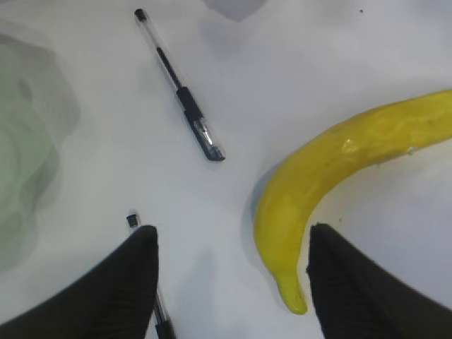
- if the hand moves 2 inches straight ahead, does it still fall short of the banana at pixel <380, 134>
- Yes
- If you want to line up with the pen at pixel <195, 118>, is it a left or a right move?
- Left
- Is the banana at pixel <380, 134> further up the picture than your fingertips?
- Yes
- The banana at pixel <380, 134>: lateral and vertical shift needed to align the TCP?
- 3.7 inches to the right; 0.3 inches up
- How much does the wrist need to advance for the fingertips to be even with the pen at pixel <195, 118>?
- 6.5 inches
